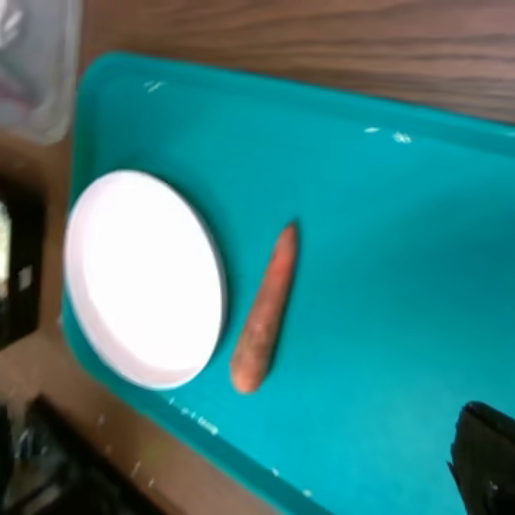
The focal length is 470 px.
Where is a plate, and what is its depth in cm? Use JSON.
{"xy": [143, 279], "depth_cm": 40.7}
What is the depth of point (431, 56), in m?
0.26
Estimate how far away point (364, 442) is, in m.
0.32
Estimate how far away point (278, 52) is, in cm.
30.7
